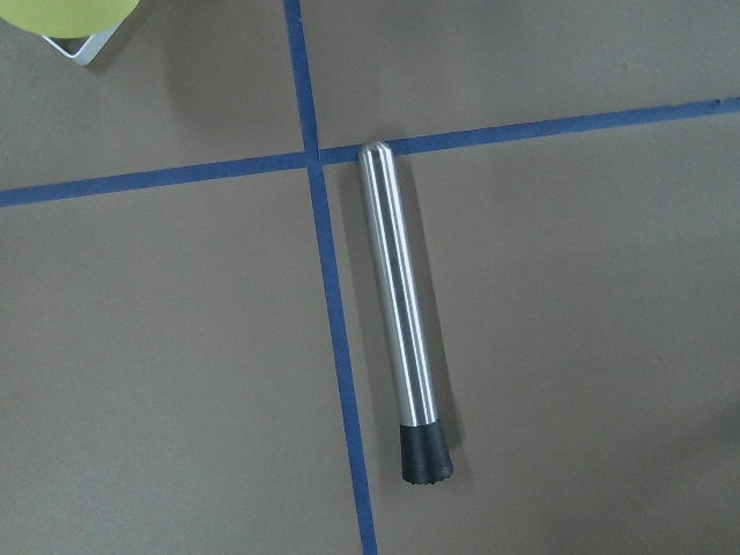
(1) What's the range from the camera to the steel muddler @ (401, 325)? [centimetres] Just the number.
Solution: 33.2
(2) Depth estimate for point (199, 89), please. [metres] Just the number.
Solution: 0.331
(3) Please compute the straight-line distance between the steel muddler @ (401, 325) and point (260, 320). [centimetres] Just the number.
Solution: 9.0
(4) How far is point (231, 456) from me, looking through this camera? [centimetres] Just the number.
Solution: 34.5
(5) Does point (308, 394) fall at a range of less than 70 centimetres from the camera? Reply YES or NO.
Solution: YES.
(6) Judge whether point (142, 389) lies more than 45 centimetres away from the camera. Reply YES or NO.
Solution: NO.
